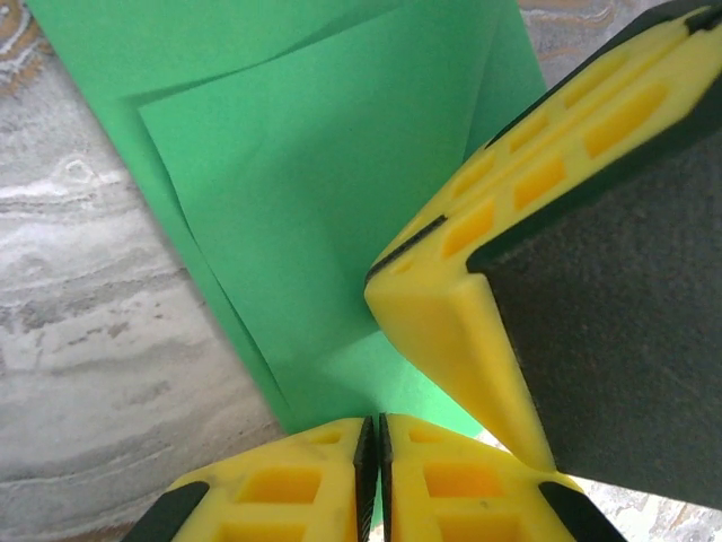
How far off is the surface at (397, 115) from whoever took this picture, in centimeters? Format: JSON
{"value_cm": 9.1}
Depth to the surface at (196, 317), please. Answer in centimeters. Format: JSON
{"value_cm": 7.8}
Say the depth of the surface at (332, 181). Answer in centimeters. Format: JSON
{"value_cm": 8.6}
